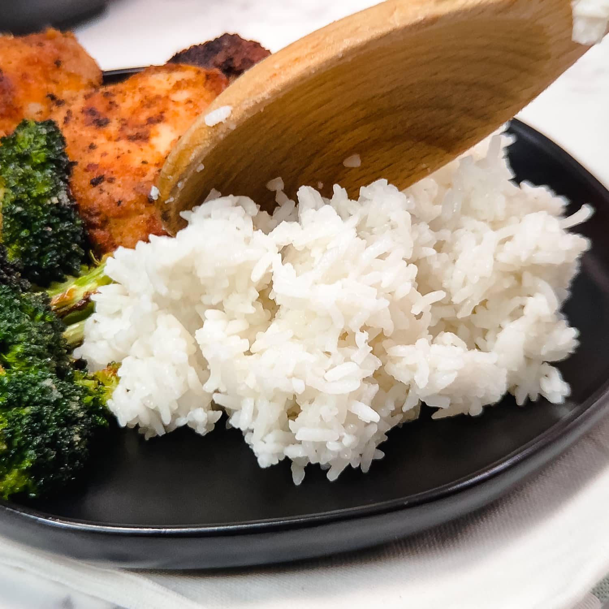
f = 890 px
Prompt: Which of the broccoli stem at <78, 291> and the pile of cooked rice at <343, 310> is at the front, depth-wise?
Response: pile of cooked rice

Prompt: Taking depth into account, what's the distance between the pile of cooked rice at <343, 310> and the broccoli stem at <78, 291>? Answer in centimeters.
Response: 7.3

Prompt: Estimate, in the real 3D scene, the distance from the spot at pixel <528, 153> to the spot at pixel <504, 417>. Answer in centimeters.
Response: 9.2

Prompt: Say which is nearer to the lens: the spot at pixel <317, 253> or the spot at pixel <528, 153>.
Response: spot at pixel <317, 253>

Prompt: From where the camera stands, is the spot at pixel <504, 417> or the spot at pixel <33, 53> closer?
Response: spot at pixel <504, 417>

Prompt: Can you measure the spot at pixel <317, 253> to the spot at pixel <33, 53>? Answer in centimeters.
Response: 11.7

